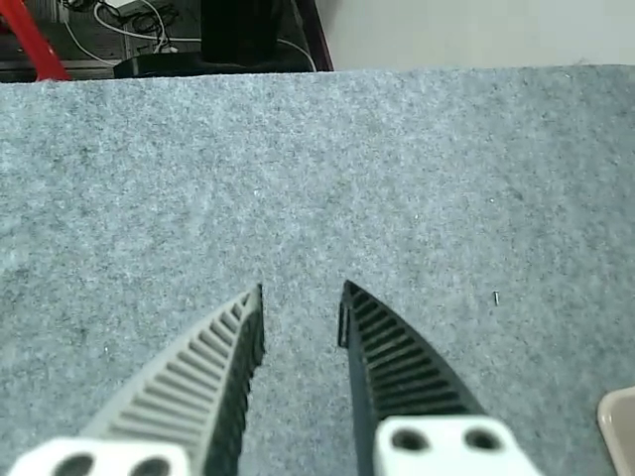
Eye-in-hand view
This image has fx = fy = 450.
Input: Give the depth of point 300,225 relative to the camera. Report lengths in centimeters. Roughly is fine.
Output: 27
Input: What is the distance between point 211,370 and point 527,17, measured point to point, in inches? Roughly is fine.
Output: 23
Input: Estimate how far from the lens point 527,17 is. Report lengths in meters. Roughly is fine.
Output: 0.53
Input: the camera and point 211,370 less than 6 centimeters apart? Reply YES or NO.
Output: NO
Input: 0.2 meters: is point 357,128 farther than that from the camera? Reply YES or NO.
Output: YES
